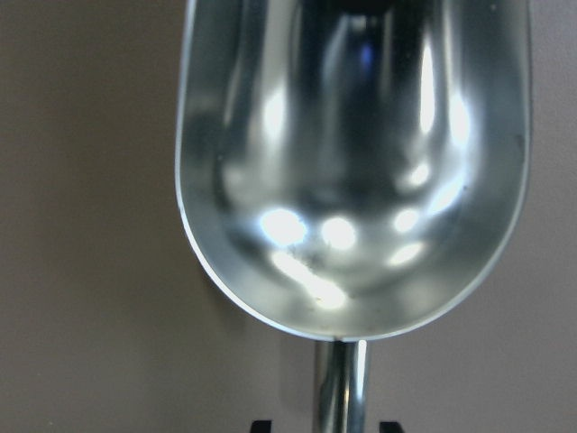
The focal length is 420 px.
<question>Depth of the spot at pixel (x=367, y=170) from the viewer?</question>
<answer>127 mm</answer>
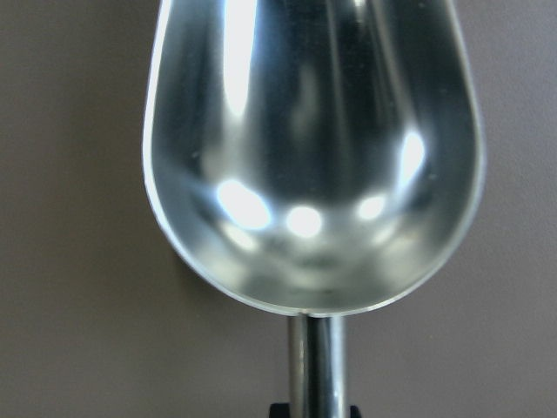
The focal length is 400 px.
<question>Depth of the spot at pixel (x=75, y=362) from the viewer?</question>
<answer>169 mm</answer>
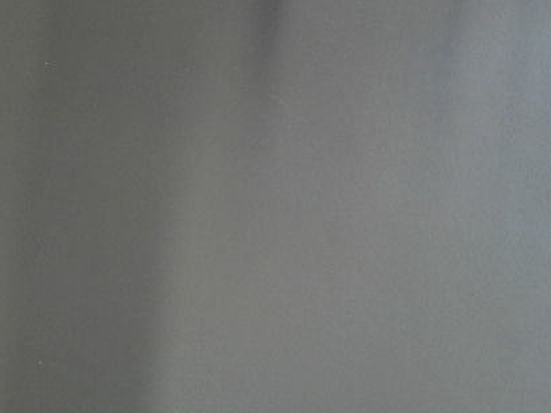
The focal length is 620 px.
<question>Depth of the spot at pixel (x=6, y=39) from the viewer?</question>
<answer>356 mm</answer>
